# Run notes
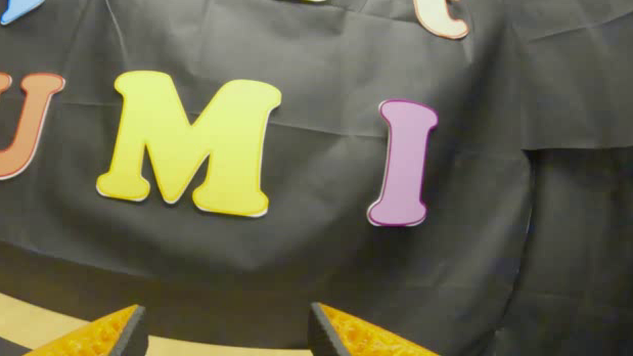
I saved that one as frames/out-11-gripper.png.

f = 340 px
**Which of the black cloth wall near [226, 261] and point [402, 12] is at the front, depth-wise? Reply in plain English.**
The black cloth wall near [226, 261] is closest.

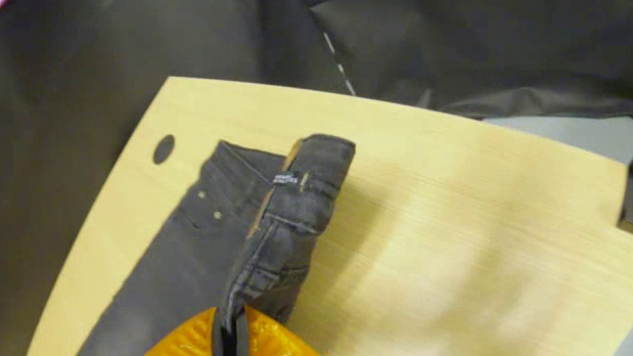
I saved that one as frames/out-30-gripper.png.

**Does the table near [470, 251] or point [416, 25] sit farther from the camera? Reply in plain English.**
It's point [416, 25].

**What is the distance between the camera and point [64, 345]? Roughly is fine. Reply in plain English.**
Looks like 17 in.

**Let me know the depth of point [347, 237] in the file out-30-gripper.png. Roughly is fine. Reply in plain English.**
Roughly 11 in from the viewpoint.

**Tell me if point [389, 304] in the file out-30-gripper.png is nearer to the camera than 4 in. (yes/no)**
No.

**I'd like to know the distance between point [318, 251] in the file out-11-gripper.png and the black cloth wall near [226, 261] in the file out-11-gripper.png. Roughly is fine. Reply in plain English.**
Straight line: 10 in.

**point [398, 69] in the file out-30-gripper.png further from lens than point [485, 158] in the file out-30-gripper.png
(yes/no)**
Yes.

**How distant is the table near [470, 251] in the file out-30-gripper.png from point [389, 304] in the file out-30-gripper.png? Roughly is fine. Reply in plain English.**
Estimated: 3 in.

